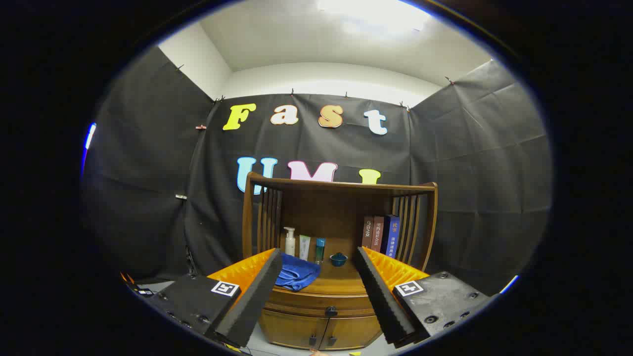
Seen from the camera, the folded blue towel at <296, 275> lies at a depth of 16 in.
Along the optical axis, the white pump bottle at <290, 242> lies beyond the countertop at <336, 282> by 7 in.
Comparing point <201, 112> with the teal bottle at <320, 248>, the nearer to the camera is the teal bottle at <320, 248>.
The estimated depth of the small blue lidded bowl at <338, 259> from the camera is 23 in.
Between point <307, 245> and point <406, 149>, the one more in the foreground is point <307, 245>.
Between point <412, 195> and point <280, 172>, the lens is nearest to point <412, 195>.
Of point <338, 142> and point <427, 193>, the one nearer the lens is point <427, 193>.
